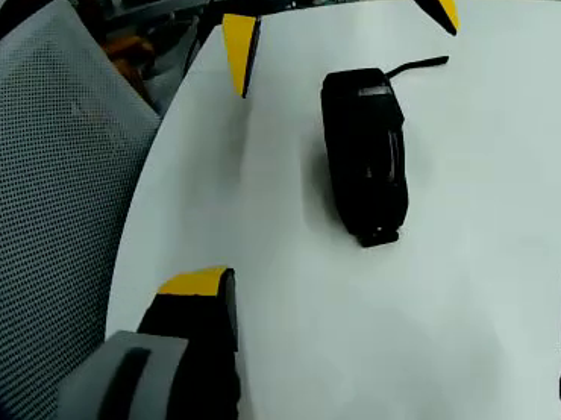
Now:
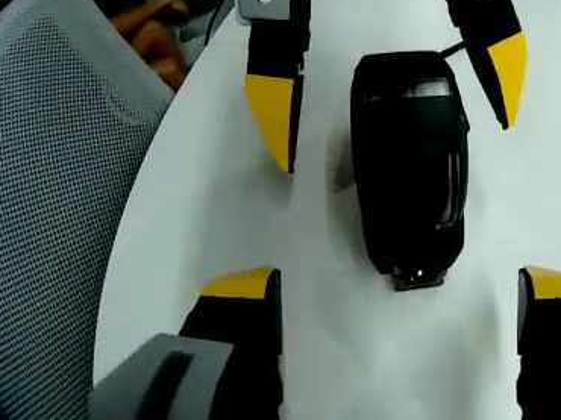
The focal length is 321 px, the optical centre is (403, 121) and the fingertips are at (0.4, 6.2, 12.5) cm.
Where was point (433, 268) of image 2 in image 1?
[390, 222]
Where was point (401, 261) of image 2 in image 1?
[365, 219]
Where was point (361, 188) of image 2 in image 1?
[332, 169]
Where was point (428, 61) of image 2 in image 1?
[372, 73]
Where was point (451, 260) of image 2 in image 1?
[401, 217]
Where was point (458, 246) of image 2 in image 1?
[404, 204]
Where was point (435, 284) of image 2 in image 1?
[393, 238]
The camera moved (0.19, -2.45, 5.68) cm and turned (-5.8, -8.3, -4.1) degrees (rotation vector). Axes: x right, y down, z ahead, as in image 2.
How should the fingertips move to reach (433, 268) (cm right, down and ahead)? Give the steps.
Match in image 1: (390, 222)
Lens distortion: too large to triangulate
Estimated depth ≈ 13.2 cm
Right of the camera ≈ 1.4 cm
Down from the camera ≈ 6.5 cm
Offset = (right, down, depth) - fingertips = (1.4, 6.5, 13.2) - (0.4, 6.2, 12.5) = (1.0, 0.3, 0.7) cm
Between the fingers? maybe
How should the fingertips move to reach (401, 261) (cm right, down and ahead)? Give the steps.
Match in image 1: (365, 219)
Lens distortion: too large to triangulate
Estimated depth ≈ 13.2 cm
Right of the camera ≈ -0.1 cm
Down from the camera ≈ 6.2 cm
Offset = (right, down, depth) - fingertips = (-0.1, 6.2, 13.2) - (0.4, 6.2, 12.5) = (-0.5, 0.0, 0.7) cm
Between the fingers? maybe
